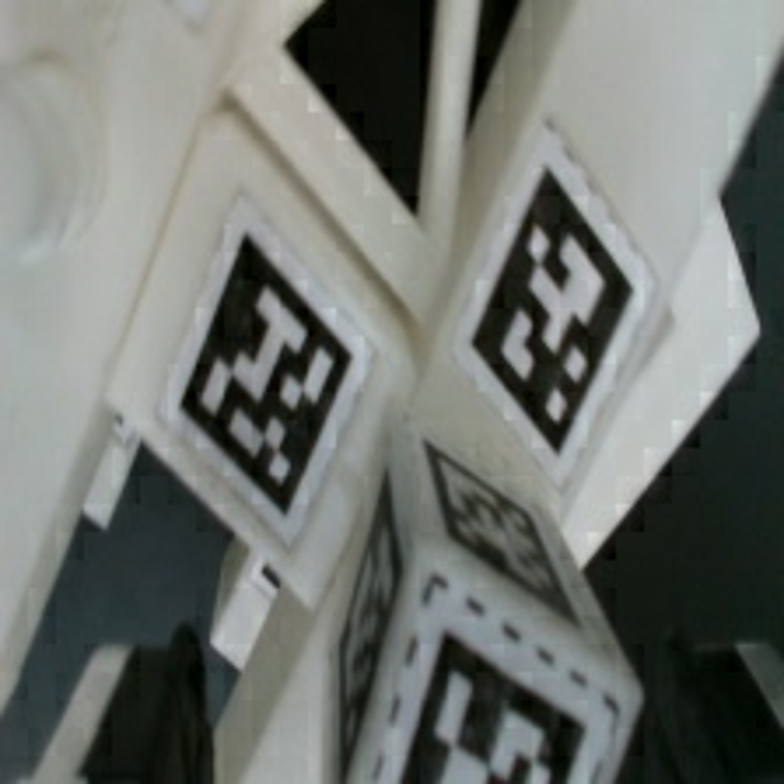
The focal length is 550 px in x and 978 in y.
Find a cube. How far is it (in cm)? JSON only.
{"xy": [470, 645], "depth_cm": 6.9}
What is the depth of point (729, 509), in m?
0.218
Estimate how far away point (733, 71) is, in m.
0.091
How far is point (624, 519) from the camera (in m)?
0.213
